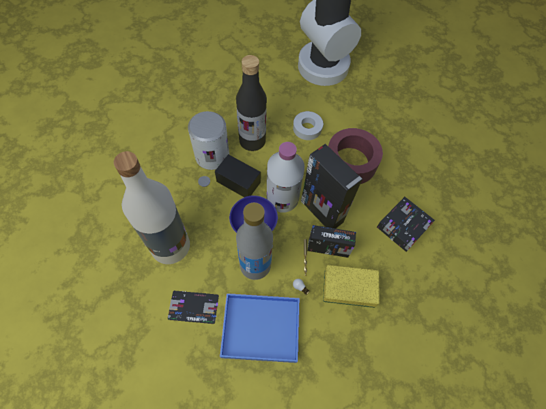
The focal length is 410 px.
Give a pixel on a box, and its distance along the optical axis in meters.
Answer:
[331,241], 0.744 meters

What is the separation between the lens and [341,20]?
86.7cm

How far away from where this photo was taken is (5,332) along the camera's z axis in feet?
2.364

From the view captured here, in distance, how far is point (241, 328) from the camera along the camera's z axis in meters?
0.732

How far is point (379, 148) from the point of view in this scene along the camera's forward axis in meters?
0.863

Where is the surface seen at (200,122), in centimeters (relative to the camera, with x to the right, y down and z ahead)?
(-14.1, -16.1, 80.4)

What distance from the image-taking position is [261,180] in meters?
0.876

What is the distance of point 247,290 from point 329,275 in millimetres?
156

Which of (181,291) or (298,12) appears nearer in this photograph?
(181,291)

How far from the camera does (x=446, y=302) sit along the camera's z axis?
76.7 centimetres

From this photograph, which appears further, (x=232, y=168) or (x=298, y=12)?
(x=298, y=12)

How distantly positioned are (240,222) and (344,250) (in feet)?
0.694

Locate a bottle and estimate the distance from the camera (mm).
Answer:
[151,212], 610 mm

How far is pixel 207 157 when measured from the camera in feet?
2.743

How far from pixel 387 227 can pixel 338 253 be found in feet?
0.364

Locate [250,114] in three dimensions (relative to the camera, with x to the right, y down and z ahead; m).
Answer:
(-0.044, -0.174, 0.799)

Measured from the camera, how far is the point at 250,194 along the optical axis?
2.777 ft

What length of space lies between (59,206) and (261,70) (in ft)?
1.833

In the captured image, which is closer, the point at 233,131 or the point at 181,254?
the point at 181,254

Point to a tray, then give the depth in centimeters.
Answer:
(261, 328), 73.3 centimeters
